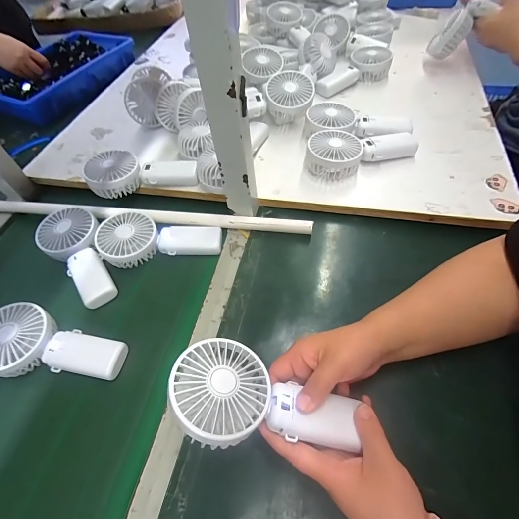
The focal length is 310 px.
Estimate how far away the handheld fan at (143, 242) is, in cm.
47.7
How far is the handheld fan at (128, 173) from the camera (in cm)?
52.8
